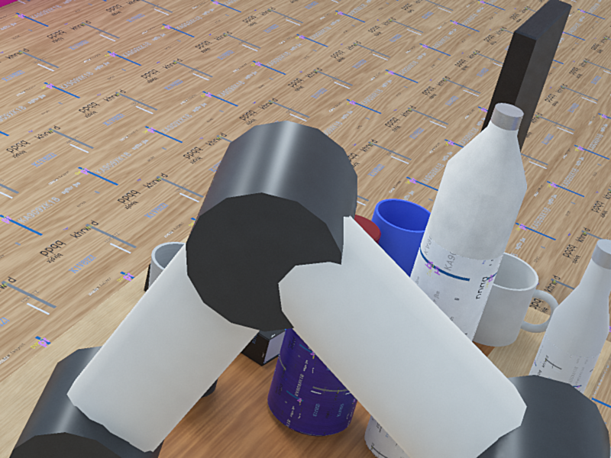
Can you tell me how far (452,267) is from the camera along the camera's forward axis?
142.1cm

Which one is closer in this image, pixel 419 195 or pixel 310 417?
pixel 310 417

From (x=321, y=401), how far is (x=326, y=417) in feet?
0.068

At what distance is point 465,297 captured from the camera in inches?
56.64

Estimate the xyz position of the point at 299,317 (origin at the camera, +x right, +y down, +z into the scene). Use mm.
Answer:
(-4, 58, 878)

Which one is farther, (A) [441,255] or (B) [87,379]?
(A) [441,255]

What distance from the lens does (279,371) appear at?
1.336 metres

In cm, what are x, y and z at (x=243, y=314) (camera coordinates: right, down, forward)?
(-4.2, 5.7, 89.4)

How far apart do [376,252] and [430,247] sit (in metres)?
0.557

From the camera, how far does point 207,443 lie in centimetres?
130.1

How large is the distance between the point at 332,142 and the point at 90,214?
2.143 m

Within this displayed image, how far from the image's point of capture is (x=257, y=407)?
1367 mm

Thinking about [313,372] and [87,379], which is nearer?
[87,379]

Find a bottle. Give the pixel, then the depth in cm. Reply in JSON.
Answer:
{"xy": [578, 326], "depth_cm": 136.2}

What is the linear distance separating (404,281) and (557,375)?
22.20 inches

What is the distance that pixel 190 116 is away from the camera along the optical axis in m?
3.573

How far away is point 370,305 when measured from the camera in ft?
2.801

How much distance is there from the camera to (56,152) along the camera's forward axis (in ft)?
10.629
